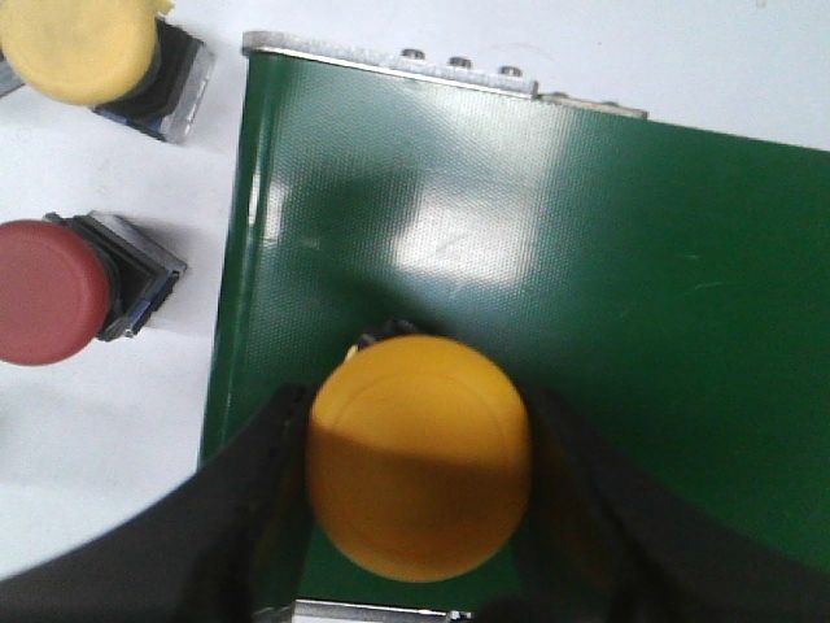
**Would a hand coming straight in from the right edge of the frame pass the red button at <53, 275>'s horizontal position before reaching the yellow button at <419, 447>'s?**
no

**To reach the yellow button at <419, 447> starting at the red button at <53, 275>, which would be the wrong way to move in the image, left or right?**
left

